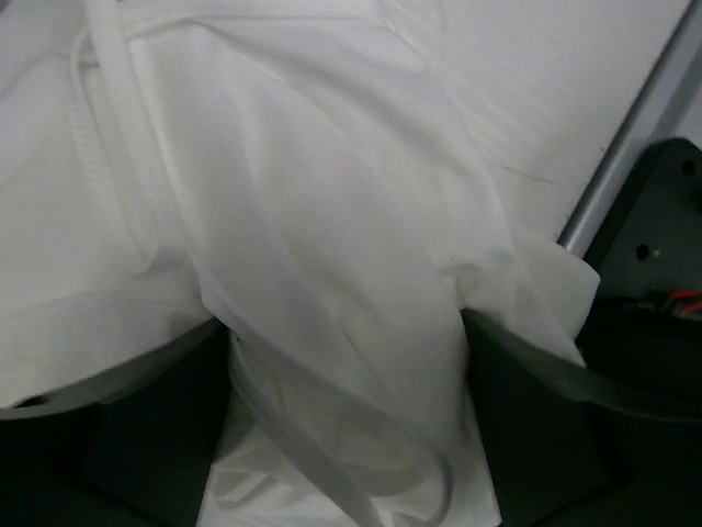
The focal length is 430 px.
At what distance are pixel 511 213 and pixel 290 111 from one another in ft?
0.308

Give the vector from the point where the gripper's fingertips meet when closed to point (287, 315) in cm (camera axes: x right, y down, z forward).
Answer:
(-1.8, -0.3, -1.9)

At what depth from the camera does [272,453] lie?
0.137 m

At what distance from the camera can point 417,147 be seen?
141 millimetres

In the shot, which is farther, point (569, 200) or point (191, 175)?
point (569, 200)

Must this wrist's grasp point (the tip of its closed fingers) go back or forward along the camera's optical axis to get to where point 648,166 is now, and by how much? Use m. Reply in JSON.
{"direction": "forward", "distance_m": 0.021}

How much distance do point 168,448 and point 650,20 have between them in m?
0.230

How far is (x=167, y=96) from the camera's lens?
12.8 cm

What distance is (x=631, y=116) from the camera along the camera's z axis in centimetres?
17.6

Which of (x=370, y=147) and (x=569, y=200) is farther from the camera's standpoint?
(x=569, y=200)

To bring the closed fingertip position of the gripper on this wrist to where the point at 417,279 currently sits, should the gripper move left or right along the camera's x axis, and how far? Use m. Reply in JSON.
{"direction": "right", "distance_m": 0.022}

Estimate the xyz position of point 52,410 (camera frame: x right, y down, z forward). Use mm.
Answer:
(-46, 21, 65)

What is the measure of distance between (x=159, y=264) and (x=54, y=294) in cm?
4.0

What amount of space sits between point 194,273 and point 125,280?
2.5 centimetres

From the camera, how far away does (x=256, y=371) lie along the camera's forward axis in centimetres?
13.3

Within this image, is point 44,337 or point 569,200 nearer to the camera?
point 44,337

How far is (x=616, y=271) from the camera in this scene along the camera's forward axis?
0.170 m

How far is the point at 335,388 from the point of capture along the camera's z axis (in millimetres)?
130

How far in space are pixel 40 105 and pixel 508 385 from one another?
16.3 cm

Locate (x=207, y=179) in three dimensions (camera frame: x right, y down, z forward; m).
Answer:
(-0.044, -0.028, 0.130)

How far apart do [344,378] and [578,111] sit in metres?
0.140

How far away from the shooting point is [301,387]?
0.132 m

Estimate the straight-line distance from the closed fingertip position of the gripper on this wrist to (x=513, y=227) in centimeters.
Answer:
6.8

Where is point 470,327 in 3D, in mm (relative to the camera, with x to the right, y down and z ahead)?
(37, 18, 138)

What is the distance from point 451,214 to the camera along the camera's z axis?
142 mm
